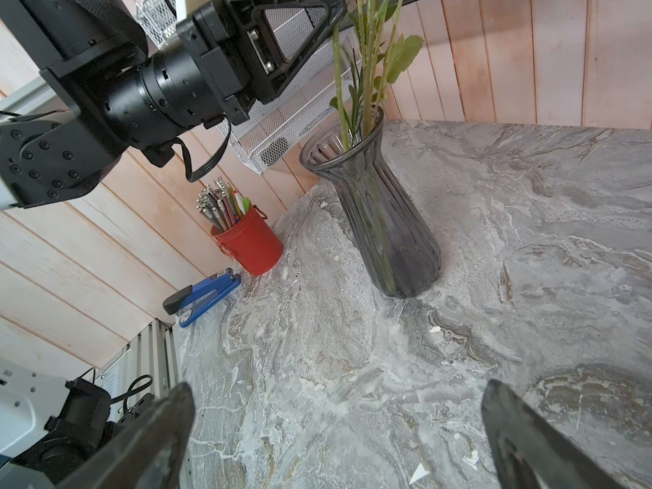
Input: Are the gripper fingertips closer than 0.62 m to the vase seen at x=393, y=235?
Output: Yes
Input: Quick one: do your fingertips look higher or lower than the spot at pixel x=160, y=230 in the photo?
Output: Lower
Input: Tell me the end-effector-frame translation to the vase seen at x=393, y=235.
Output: Right by 0.062 m; down by 0.076 m; forward by 0.254 m
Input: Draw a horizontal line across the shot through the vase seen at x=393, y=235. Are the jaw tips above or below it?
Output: Below
